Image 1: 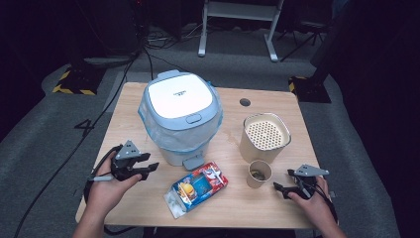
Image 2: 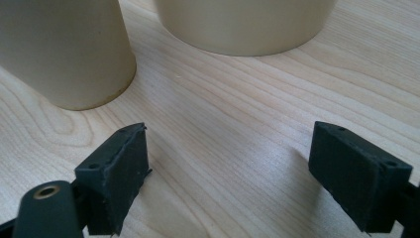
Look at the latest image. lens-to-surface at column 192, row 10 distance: 12.0cm
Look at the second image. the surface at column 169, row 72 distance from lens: 13.1cm
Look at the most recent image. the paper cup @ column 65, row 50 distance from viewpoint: 8.5cm
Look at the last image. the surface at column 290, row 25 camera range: 12.2cm
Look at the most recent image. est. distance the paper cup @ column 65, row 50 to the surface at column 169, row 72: 5.7cm
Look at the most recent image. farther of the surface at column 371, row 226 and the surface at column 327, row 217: The surface at column 327, row 217
